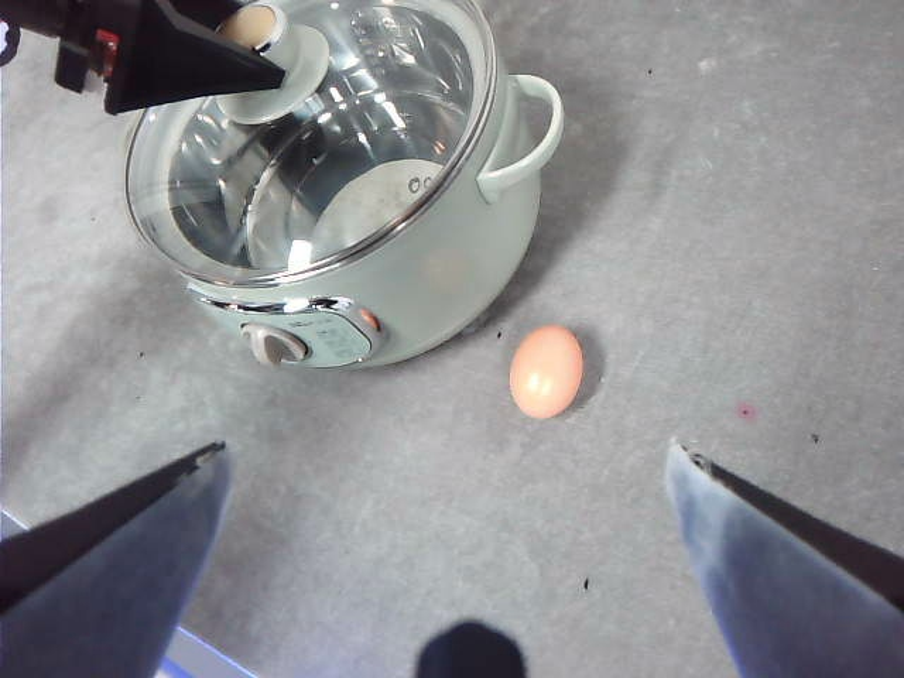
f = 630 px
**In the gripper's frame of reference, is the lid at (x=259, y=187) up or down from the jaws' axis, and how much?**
Up by 0.7 cm

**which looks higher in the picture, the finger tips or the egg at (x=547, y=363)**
The egg at (x=547, y=363)

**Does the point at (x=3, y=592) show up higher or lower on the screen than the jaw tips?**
Lower

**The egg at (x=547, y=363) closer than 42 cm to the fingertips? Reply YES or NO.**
YES

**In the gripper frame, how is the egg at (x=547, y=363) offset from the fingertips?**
Right by 4.9 cm, down by 7.6 cm, forward by 22.3 cm

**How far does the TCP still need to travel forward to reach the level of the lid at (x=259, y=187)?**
About 35.5 cm

